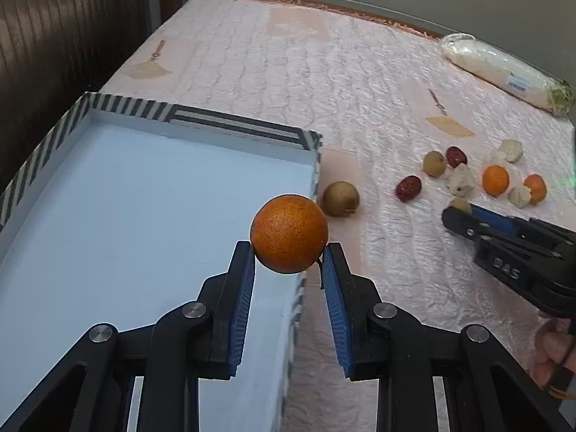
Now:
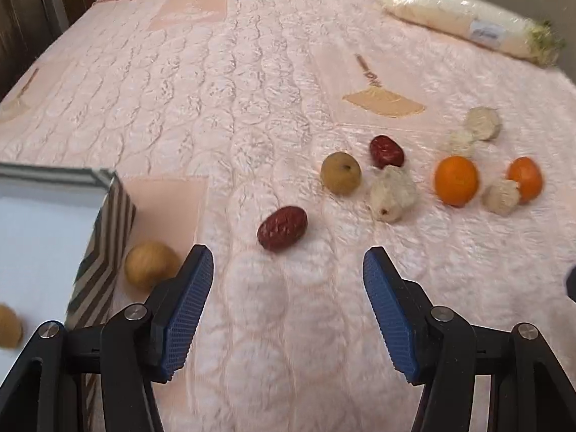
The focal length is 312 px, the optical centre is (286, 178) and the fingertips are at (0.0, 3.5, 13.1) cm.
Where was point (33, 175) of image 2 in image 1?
[233, 125]
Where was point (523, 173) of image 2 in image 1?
[534, 183]
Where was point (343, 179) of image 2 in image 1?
[438, 167]
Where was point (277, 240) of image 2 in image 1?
[409, 193]
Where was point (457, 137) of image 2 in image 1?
[497, 154]
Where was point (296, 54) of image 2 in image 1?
[391, 81]
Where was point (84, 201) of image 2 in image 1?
[279, 154]
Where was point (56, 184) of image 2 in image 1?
[256, 136]
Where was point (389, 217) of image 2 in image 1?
[460, 193]
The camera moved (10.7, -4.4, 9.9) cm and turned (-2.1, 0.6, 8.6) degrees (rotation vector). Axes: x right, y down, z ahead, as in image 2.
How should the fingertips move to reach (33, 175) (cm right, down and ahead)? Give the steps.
In image 1: (233, 125)
Lens distortion: too large to triangulate
Depth by eye: about 15.2 cm
Right of the camera: about -16.4 cm
Down from the camera: about -0.2 cm
Offset = (right, down, depth) - fingertips = (-16.4, -0.2, 15.2) - (0.0, 3.5, 13.1) = (-16.4, -3.7, 2.1) cm
Would closing now pinch that exact spot? no
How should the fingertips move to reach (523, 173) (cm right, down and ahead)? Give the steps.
In image 1: (534, 183)
Lens distortion: too large to triangulate
Depth by eye: about 18.0 cm
Right of the camera: about 17.3 cm
Down from the camera: about -0.4 cm
Offset = (right, down, depth) - fingertips = (17.3, -0.4, 18.0) - (0.0, 3.5, 13.1) = (17.3, -3.9, 4.9) cm
Would closing now pinch that exact spot? no
